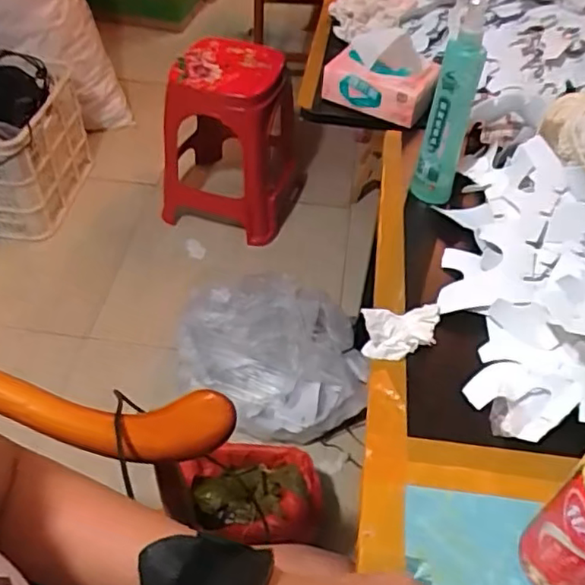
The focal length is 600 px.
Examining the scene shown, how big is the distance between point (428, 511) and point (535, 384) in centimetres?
15.5

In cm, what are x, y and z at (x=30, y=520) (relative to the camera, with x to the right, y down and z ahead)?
(-15.9, 13.8, 36.5)

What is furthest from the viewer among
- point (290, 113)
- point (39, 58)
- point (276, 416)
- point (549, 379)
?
point (290, 113)

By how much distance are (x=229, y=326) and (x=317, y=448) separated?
0.33 m

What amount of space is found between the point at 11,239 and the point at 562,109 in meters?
1.26

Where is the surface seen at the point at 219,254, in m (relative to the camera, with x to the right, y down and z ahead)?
(-0.194, -0.102, 1.597)

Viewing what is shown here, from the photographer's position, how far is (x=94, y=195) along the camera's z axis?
1.63 meters

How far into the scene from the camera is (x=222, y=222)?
63.82 inches

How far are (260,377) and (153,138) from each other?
104.5 cm

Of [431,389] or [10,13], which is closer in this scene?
[431,389]

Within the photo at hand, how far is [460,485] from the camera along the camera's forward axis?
46.8 centimetres

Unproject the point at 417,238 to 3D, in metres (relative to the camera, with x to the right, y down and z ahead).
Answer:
(0.138, -0.060, 0.664)

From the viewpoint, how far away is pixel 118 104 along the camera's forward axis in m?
1.72

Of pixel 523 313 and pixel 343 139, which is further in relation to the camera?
pixel 343 139

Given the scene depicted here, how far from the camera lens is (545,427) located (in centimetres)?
49.3

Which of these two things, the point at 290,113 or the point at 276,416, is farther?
the point at 290,113

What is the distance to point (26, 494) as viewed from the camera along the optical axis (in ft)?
1.21

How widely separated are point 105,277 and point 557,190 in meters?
1.15

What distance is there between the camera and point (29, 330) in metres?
1.38

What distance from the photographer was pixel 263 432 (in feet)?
4.08

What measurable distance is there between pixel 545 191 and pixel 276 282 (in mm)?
875

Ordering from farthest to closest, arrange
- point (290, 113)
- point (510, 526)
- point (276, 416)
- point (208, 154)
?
point (208, 154), point (290, 113), point (276, 416), point (510, 526)

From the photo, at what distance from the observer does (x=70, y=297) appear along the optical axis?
1445mm
